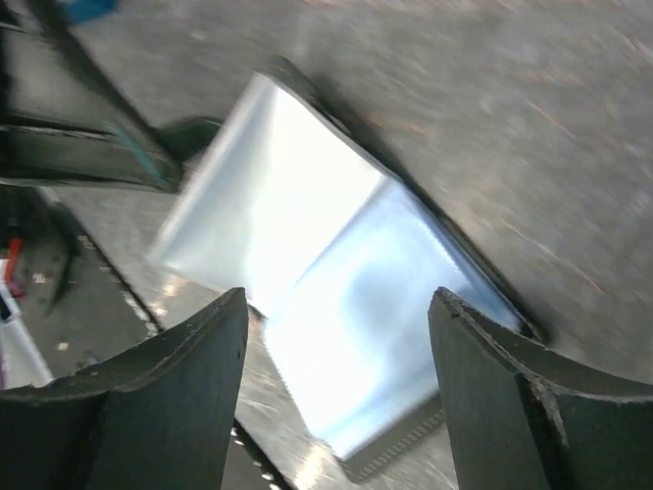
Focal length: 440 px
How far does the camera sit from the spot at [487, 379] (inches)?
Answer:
4 inches
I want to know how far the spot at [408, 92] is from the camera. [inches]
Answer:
7 inches
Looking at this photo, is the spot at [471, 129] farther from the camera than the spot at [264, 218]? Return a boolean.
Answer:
false
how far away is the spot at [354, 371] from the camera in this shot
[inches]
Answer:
7 inches
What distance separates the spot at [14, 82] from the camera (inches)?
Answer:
7 inches
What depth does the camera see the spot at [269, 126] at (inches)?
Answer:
7 inches
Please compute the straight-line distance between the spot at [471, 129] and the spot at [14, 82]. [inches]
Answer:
7 inches
